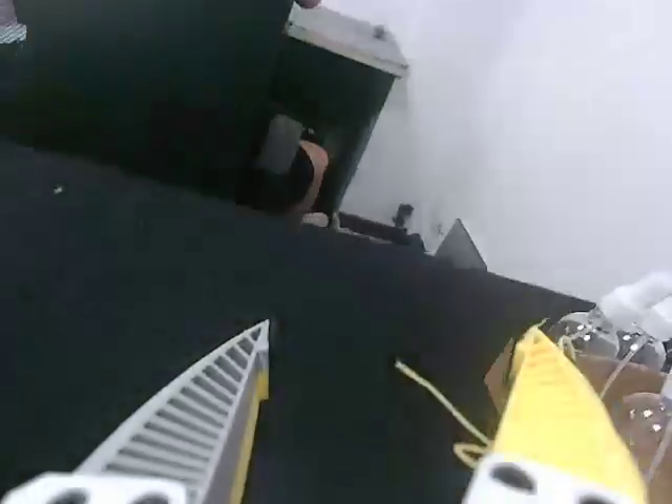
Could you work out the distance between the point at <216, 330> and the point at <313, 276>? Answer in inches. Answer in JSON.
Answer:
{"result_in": 4.7}
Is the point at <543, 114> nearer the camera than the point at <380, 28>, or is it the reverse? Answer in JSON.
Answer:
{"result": "point at <543, 114>"}
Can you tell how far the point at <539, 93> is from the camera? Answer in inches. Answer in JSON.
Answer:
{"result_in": 45.9}
